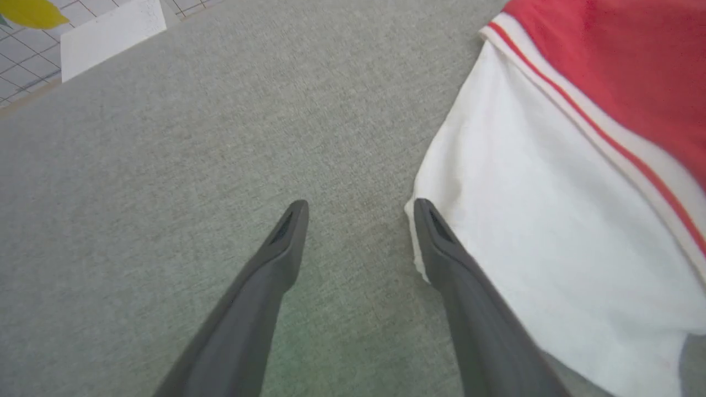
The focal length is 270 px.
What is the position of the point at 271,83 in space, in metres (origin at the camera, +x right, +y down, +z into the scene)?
(-0.039, -0.051, 0.130)

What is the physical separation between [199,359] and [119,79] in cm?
16.1

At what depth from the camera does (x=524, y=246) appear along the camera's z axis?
0.102 metres

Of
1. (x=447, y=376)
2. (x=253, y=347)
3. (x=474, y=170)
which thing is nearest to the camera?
(x=253, y=347)

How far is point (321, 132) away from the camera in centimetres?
11.9

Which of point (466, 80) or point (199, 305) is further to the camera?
point (466, 80)

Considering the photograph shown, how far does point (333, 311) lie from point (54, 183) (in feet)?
0.483

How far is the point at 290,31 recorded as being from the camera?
0.141 metres

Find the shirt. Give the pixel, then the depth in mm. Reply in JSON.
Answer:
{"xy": [551, 220], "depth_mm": 104}

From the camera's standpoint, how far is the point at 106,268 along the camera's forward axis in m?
0.108

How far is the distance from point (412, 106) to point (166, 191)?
11.5cm

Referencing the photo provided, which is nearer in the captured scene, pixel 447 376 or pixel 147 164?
pixel 447 376

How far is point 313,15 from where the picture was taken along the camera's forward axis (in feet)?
0.471

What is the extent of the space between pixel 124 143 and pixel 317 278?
115mm

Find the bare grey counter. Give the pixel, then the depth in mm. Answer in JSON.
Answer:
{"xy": [165, 165], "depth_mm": 121}

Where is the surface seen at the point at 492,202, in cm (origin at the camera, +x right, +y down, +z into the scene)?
(5.6, 0.6, 10.6)

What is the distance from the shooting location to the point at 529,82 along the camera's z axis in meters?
0.121

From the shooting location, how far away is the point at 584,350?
90 mm

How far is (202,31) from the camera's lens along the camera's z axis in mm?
148
